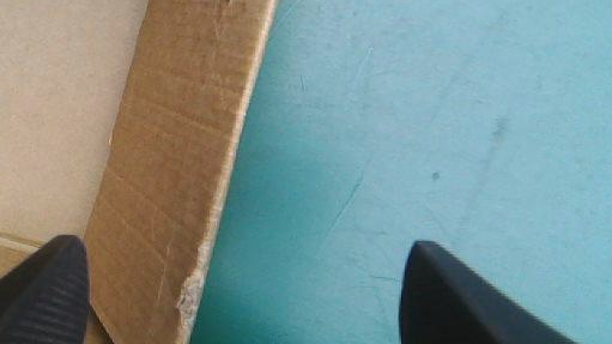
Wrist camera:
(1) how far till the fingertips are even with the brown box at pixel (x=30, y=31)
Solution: About 18.1 centimetres, forward only.
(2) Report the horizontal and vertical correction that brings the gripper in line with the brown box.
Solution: Shift it 10.2 centimetres left and 1.4 centimetres up.
